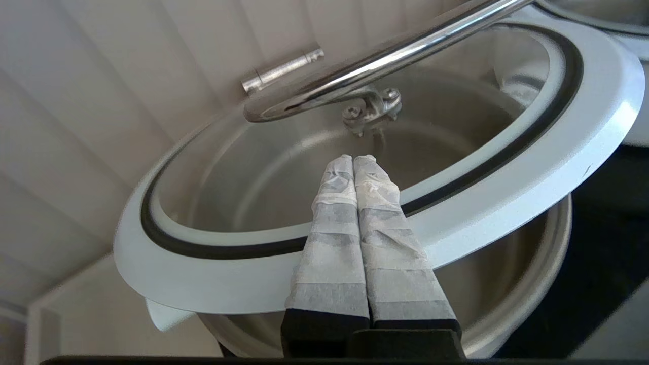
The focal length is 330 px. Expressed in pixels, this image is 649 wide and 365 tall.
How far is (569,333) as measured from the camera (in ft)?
0.927

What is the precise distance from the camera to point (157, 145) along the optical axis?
0.401 meters

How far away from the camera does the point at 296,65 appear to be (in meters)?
0.438

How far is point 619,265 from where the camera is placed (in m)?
0.307

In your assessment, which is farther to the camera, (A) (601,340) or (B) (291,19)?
(B) (291,19)

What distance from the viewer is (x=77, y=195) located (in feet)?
1.246

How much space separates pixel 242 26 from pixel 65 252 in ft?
1.167

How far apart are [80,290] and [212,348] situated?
22.4 cm

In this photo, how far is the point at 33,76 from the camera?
0.293 m

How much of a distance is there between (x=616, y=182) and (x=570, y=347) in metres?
0.192

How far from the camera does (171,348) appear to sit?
357 mm

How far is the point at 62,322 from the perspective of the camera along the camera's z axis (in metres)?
0.420

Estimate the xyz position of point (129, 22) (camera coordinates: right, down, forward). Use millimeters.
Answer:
(-186, -156, 311)

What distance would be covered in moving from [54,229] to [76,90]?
178 millimetres

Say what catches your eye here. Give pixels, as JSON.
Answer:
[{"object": "round glass lid", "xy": [512, 192]}]

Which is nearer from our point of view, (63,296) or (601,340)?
(601,340)

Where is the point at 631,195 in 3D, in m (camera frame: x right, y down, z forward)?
(0.321, 0.009, 0.341)
